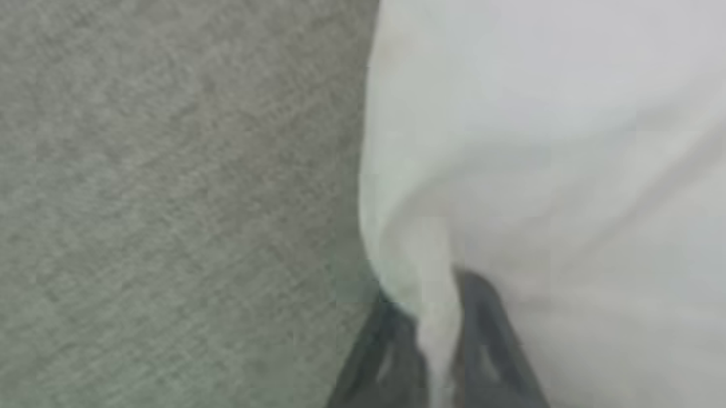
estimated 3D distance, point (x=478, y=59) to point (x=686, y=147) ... 32 mm.
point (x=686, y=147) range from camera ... 89 mm.
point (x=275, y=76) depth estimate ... 100 mm.
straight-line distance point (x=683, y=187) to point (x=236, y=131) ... 66 mm.
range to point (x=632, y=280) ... 91 mm.
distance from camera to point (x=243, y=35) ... 101 mm.
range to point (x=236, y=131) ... 101 mm.
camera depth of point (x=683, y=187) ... 89 mm.
